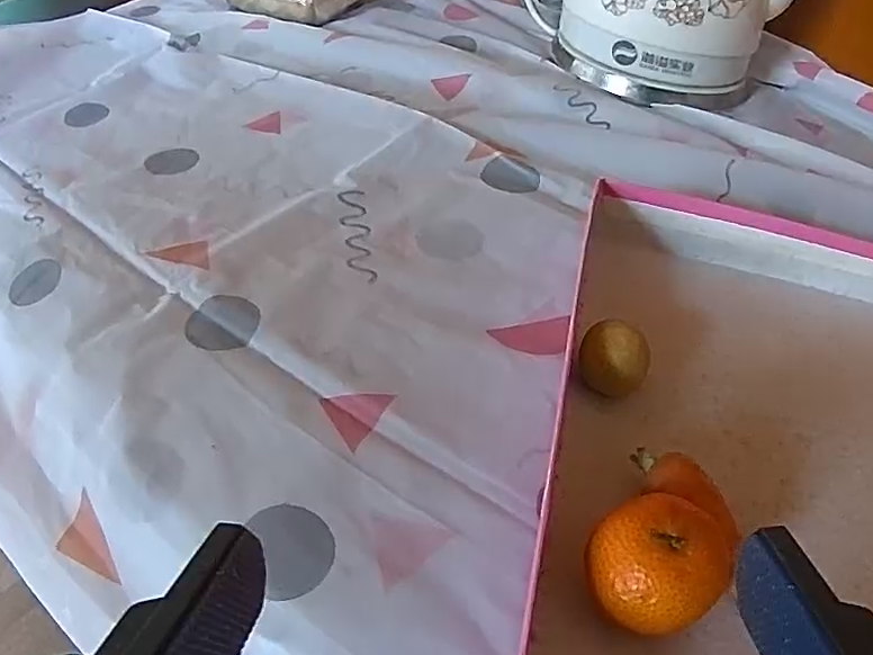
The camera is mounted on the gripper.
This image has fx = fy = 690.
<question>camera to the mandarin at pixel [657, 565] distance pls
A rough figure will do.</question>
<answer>Roughly 6 inches</answer>
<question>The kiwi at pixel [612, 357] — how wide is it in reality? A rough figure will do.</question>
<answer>Roughly 1 inch</answer>
